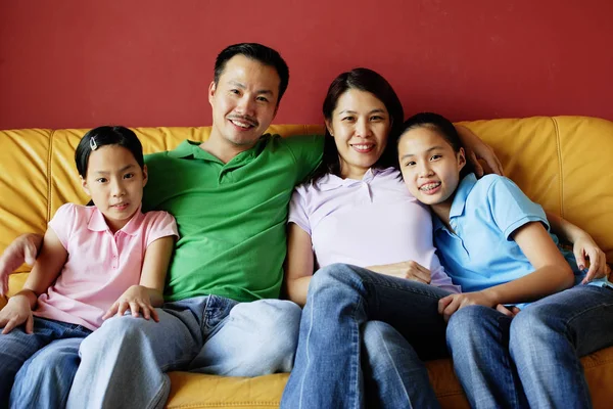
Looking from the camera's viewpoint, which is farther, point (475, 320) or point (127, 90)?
point (127, 90)

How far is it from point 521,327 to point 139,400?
2.54 ft

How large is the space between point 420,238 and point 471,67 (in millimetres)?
846

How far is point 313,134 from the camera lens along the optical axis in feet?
6.38

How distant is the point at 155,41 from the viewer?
2158mm

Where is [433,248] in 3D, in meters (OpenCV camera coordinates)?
(0.35, 0.12, 1.67)

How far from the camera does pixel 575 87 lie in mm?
2180

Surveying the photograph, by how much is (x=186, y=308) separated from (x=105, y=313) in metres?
0.20

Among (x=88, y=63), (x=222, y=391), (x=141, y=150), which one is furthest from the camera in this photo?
(x=88, y=63)

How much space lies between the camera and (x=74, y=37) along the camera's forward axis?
215 cm

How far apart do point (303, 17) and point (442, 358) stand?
1334mm

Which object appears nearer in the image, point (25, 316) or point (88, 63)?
point (25, 316)

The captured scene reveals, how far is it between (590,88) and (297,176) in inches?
45.5

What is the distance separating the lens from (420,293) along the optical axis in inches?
53.6

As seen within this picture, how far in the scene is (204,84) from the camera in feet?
7.14

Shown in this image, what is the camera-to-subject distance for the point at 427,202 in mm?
1649

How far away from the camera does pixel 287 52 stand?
7.14ft

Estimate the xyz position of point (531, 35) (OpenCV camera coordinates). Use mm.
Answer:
(810, -608, 2168)

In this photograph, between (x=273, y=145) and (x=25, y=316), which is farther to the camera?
(x=273, y=145)

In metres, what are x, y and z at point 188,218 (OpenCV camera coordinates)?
(-0.33, 0.04, 1.70)

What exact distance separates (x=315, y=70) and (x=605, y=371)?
53.7 inches

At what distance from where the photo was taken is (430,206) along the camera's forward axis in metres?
1.73

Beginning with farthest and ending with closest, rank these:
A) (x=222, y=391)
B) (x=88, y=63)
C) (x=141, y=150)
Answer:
(x=88, y=63), (x=141, y=150), (x=222, y=391)
